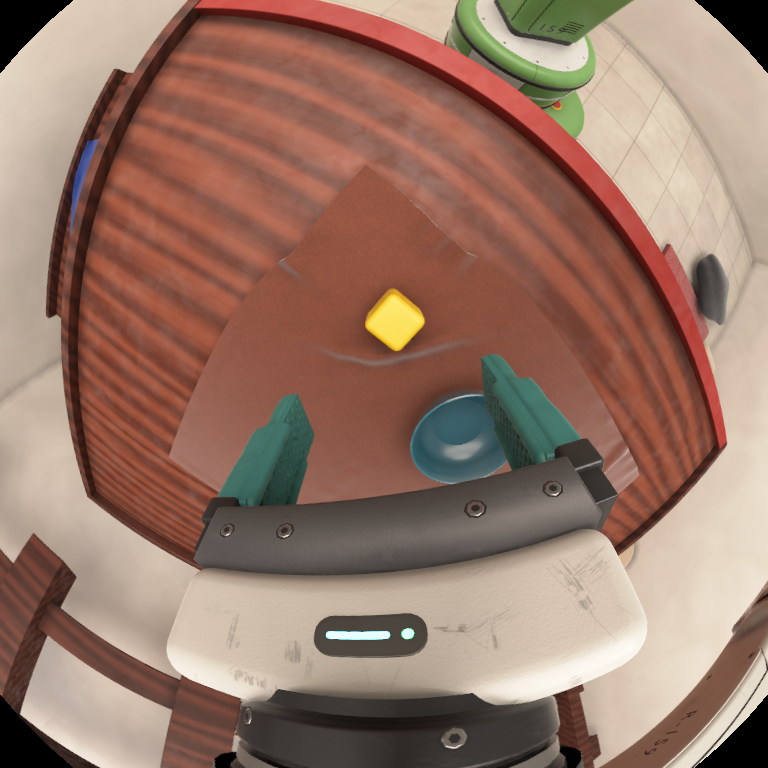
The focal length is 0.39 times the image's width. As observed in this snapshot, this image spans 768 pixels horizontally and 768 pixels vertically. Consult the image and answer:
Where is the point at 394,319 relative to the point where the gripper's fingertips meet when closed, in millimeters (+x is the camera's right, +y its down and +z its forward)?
(7, -74, 150)

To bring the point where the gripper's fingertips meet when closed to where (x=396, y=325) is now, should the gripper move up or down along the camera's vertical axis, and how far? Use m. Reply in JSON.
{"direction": "up", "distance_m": 0.069}

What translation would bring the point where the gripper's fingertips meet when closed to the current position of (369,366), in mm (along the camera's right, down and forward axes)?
(-23, -30, 228)

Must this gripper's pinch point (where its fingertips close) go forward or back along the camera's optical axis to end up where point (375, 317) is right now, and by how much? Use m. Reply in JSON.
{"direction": "forward", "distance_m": 0.150}

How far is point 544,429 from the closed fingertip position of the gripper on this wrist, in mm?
84

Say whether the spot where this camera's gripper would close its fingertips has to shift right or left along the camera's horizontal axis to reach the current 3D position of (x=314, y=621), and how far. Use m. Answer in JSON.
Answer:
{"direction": "left", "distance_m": 0.016}

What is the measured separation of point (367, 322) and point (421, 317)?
0.187 feet

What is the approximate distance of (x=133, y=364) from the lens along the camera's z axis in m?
0.385

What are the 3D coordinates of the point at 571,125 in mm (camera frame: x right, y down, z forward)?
(599, -826, 554)

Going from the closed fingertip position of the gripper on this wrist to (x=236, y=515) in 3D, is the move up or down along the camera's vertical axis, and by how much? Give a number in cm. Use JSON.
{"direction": "down", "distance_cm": 2.8}

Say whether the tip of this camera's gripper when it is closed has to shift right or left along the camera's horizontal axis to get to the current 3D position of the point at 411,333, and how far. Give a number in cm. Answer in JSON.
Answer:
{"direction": "right", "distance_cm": 2.5}

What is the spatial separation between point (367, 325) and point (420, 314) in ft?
0.188

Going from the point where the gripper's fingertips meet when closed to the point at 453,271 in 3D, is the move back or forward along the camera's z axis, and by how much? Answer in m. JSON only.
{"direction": "forward", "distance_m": 0.169}

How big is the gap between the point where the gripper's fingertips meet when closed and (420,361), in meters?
0.234

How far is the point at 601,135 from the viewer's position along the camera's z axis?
0.713 metres

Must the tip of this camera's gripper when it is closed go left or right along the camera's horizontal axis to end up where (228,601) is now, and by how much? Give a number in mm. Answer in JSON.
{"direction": "left", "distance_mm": 36}

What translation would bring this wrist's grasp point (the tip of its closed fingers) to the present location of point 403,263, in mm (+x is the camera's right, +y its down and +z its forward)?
(18, -146, 170)

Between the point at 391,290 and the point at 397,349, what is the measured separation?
0.218ft

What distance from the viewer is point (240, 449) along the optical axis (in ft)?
1.491

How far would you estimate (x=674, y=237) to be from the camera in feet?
2.871
